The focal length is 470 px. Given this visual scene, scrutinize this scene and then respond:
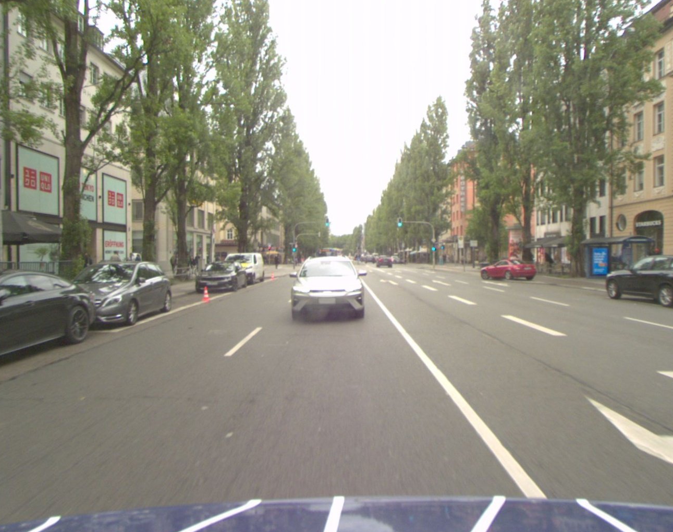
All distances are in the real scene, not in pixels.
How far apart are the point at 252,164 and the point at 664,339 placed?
1591 inches

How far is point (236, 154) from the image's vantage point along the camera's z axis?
45.5 meters

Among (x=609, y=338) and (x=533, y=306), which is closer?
(x=609, y=338)

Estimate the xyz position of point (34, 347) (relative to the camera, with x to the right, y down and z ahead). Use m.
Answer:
(-4.93, 1.33, 7.82)

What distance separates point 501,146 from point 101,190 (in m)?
34.9

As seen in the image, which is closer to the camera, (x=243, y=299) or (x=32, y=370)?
(x=32, y=370)

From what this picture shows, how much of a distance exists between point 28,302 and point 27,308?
0.26m

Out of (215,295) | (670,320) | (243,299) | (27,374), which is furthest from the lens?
(215,295)

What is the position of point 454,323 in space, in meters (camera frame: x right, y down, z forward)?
(2.72, 1.30, 10.86)

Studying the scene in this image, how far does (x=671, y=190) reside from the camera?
111ft

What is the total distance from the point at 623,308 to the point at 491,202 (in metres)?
34.4

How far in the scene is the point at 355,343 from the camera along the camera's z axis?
8870 mm

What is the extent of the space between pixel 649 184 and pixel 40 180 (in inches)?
1653

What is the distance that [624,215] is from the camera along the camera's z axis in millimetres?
39976

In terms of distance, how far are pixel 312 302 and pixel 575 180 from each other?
2682 cm

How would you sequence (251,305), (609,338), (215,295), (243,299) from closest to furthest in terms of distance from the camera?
(609,338), (251,305), (243,299), (215,295)

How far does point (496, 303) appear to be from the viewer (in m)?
15.7

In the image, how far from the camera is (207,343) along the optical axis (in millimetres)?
9381

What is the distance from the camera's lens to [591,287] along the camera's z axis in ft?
77.1

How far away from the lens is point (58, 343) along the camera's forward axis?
8.42 metres

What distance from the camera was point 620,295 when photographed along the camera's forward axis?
17.3m

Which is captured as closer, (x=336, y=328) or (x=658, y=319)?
(x=336, y=328)

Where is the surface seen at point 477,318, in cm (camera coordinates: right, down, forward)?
(349, 130, 1171)
